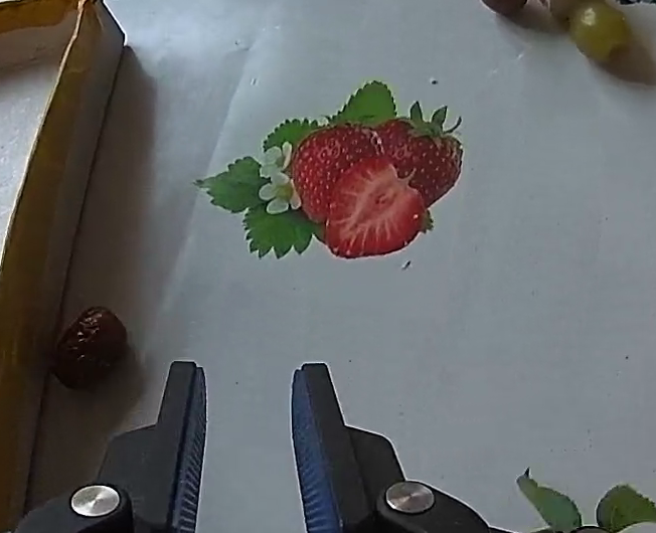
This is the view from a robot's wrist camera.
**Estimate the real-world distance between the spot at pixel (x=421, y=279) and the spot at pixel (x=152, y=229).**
0.102 metres

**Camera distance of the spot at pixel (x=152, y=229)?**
0.227 metres

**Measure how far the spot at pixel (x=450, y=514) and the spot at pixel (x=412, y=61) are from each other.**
0.196 metres

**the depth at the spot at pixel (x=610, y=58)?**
0.217 metres

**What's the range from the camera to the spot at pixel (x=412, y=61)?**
0.236 metres

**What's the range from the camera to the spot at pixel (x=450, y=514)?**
0.079 metres

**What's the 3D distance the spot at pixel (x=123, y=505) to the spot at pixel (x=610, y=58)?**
0.228 metres

